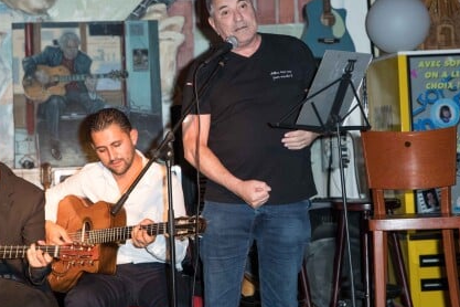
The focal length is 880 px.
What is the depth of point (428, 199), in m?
5.023
